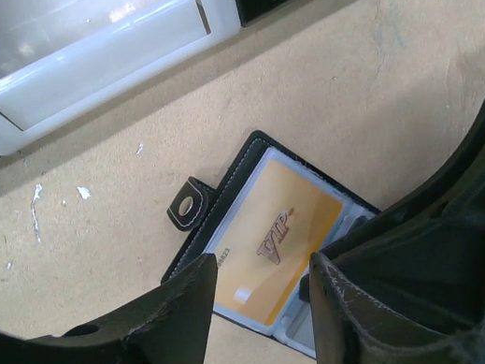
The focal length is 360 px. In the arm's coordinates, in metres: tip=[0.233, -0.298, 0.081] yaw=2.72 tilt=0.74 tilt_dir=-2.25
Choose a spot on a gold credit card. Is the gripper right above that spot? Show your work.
Gold credit card: pixel (287, 215)
Going straight down, the gripper lands at: (242, 231)
Error right in the picture ≈ 0.026 m
Error up in the picture ≈ 0.007 m
Picture right, in the arm's axes = (cos(yaw), sin(yaw)) = (cos(2.72), sin(2.72)) = (-0.912, 0.409)
Picture up, in the arm's axes = (-sin(yaw), cos(yaw)) = (-0.409, -0.912)
Move = error right · picture right + error up · picture up = 0.026 · (-0.912, 0.409) + 0.007 · (-0.409, -0.912) = (-0.027, 0.004) m
Target = tip + move = (0.233, -0.298) + (-0.027, 0.004) = (0.206, -0.294) m
Length of the move = √((-0.027)² + 0.004²) = 0.027 m
Lined up (within 0.02 m)? 0.027 ≥ 0.02, so no
